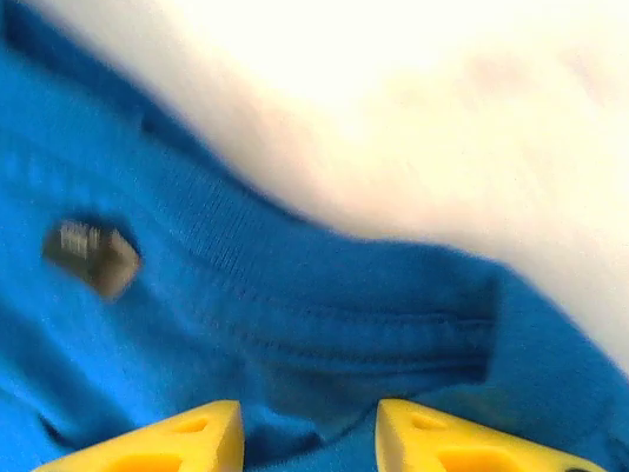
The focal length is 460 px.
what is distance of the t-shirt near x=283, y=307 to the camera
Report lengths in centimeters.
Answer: Roughly 9.2 cm.
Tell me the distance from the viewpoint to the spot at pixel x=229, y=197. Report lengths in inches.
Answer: Roughly 3.7 in.
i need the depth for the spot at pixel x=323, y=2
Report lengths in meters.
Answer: Roughly 0.088 m.
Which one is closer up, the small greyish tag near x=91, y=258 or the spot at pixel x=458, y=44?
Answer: The spot at pixel x=458, y=44.
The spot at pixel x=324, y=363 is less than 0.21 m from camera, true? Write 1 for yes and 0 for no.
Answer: 1
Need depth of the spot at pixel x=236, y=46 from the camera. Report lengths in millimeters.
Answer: Roughly 96 mm.
